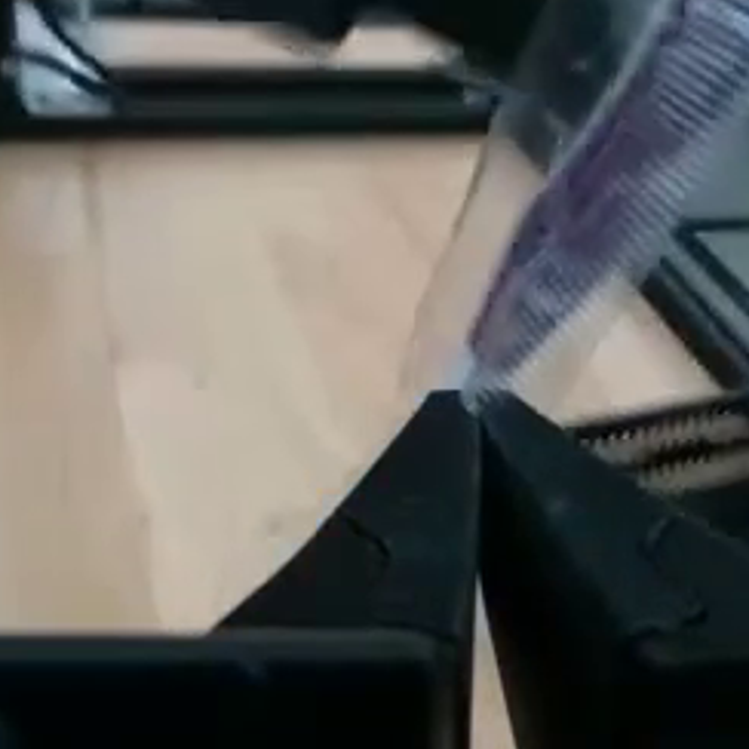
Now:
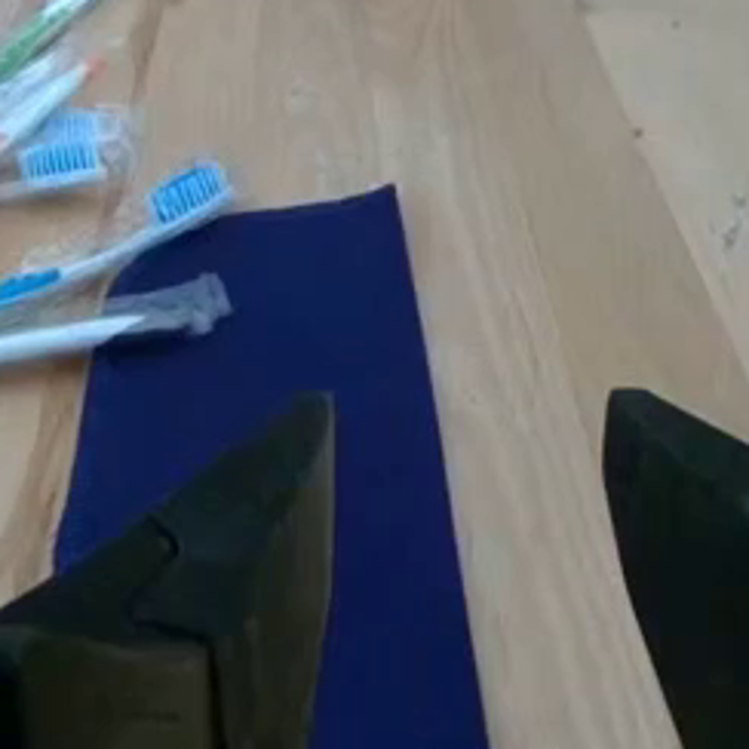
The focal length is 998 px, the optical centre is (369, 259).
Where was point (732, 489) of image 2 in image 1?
on the gripper
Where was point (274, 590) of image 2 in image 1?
on the gripper
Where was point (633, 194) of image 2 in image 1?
[128, 601]
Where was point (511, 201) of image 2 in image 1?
[8, 615]
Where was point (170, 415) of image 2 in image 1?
out of view
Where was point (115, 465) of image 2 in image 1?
out of view
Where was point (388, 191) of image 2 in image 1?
out of view
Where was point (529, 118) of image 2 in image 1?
[42, 502]
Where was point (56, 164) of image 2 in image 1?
out of view
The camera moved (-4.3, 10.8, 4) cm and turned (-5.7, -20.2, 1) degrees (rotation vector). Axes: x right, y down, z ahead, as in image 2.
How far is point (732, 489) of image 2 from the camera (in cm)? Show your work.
Match in image 1: it moves with the camera, so can't triangulate
Estimated depth ~ 7.9 cm
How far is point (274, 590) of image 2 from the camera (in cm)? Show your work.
Match in image 1: it moves with the camera, so can't triangulate
Estimated depth ~ 7.2 cm
